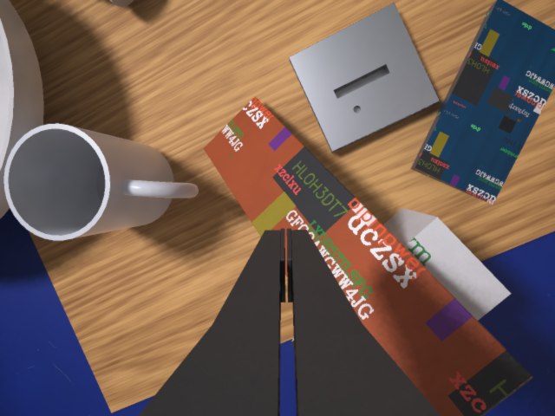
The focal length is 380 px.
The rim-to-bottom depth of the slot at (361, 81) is 0.4 inches.
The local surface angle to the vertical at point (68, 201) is 0°.
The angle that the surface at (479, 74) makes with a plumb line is 76°.
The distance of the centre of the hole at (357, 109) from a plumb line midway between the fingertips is 3.3 inches.
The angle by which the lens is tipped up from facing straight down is 9°.
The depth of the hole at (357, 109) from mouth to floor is 0.2 inches.
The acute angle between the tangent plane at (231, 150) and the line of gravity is 53°.
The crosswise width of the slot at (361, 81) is 0.3 inches.
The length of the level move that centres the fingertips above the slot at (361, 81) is 4.1 inches.
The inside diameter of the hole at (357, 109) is 0.2 inches.
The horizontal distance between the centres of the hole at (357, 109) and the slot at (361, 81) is 0.8 inches.
